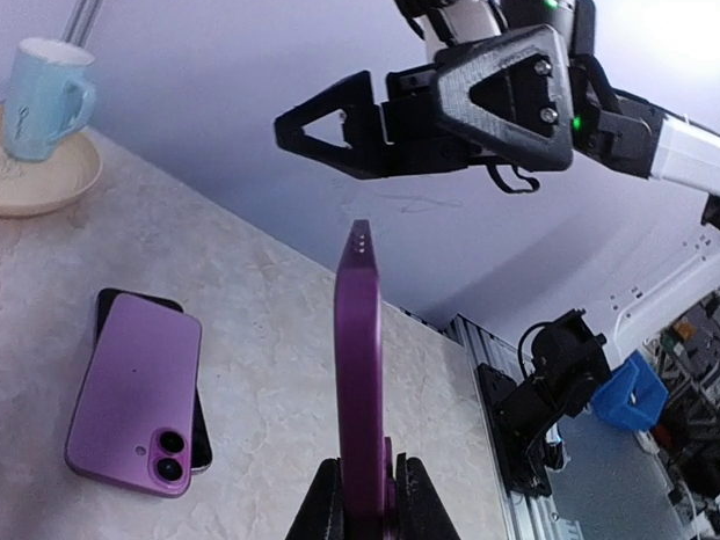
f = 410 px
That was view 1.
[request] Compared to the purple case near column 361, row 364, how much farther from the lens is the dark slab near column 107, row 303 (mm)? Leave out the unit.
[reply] 191
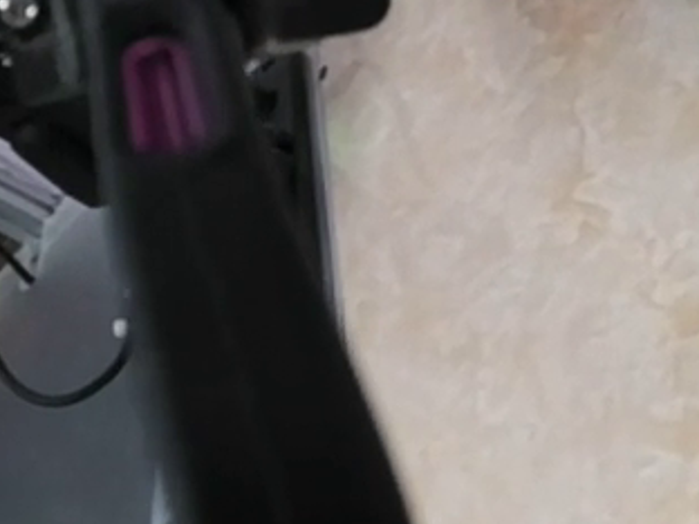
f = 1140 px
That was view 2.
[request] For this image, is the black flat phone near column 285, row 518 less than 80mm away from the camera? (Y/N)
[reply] Y.
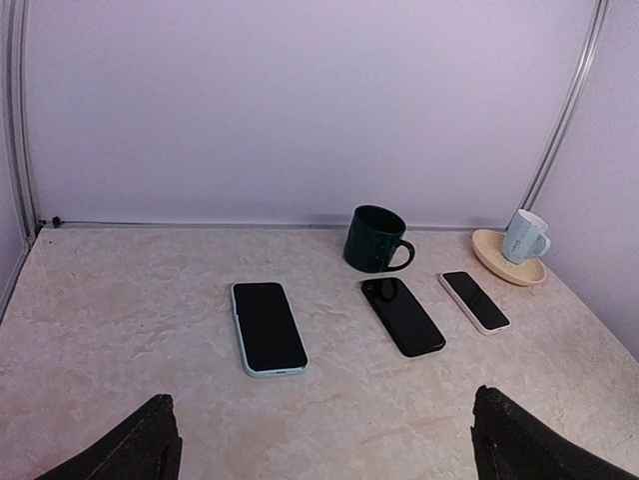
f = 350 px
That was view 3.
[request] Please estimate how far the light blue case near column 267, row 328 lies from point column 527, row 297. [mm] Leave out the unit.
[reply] 544
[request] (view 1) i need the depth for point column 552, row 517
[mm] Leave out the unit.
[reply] 342
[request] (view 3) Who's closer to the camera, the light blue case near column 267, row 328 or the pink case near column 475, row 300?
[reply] light blue case
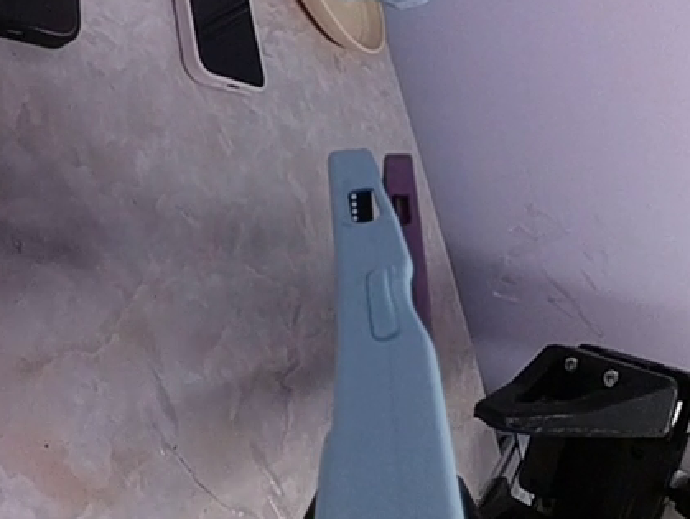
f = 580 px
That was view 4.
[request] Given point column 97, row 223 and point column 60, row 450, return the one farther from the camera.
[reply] point column 97, row 223
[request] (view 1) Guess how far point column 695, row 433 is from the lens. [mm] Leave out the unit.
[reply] 2252
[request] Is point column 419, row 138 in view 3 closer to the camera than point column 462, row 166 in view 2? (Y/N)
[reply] N.
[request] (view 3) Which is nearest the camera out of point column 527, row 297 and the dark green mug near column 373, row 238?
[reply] dark green mug near column 373, row 238
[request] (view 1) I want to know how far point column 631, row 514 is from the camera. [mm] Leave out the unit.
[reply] 419
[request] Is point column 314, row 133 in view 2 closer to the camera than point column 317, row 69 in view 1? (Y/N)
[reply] N.
